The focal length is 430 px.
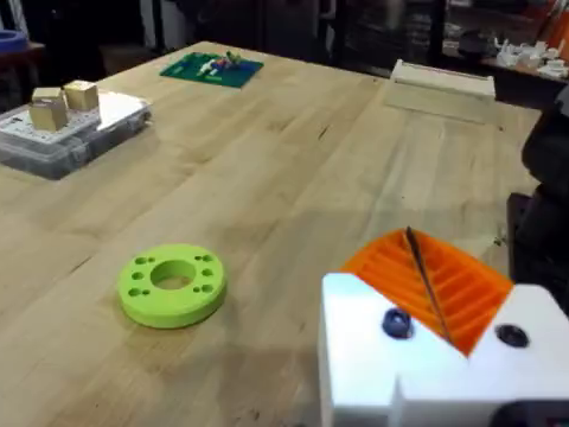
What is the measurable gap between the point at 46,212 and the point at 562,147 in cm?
50.8

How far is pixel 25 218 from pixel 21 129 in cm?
14.3

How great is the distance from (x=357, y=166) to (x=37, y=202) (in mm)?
392

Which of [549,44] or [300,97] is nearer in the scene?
[300,97]

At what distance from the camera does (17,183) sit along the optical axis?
50.6 cm

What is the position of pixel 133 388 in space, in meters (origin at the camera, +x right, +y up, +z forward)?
(-0.105, -0.122, 0.306)

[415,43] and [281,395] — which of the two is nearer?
[281,395]

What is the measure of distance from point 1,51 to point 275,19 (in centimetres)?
99.9

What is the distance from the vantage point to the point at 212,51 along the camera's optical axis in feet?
3.199

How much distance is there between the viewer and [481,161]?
0.646 metres

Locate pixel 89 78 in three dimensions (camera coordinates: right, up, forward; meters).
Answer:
(-0.905, 0.626, 2.058)

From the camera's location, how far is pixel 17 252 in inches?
16.27

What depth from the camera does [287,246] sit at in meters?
0.446

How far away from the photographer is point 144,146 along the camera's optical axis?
60.1 cm

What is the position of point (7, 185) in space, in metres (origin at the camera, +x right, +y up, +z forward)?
(-0.311, 0.031, 0.501)

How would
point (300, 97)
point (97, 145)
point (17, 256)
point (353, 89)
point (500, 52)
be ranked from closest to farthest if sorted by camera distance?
1. point (17, 256)
2. point (97, 145)
3. point (300, 97)
4. point (353, 89)
5. point (500, 52)

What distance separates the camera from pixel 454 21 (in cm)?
226.1

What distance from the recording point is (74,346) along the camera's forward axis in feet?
1.085

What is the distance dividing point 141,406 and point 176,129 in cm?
44.1

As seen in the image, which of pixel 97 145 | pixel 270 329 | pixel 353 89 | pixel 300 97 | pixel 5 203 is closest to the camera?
pixel 270 329

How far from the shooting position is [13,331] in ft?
1.112

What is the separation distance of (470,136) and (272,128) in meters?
0.339

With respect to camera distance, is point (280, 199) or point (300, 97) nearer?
point (280, 199)
